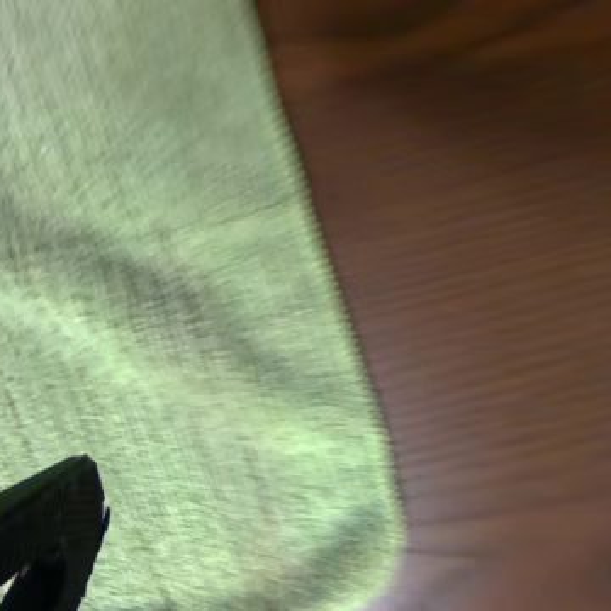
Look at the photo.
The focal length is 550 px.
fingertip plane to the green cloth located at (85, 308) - 3.8 inches
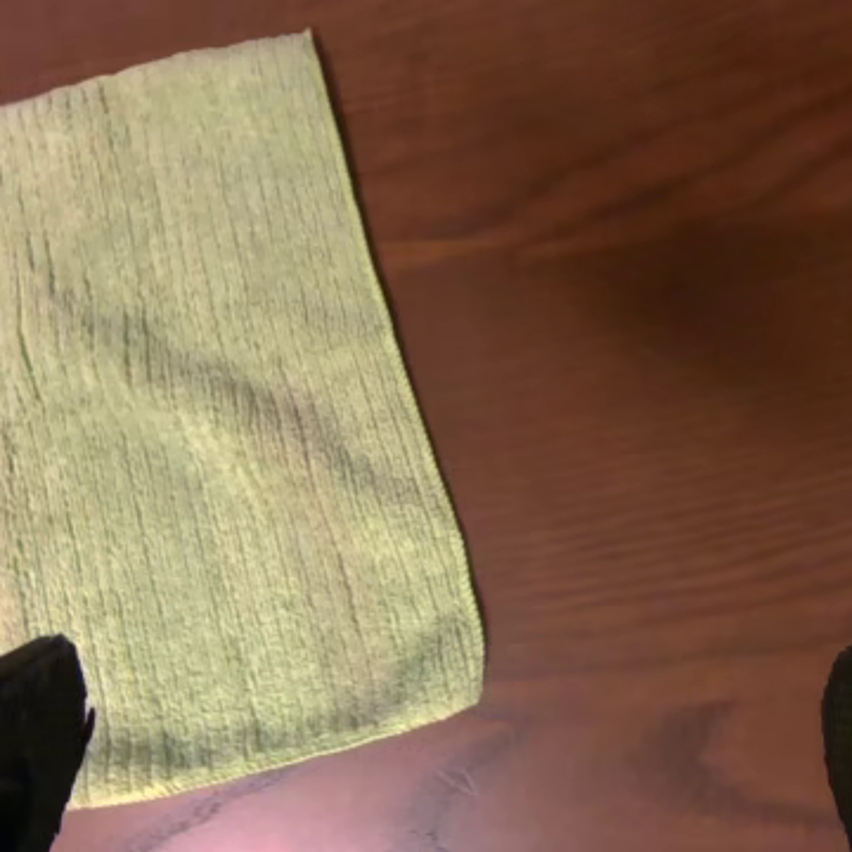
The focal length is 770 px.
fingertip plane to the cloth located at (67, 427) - 8.4 inches
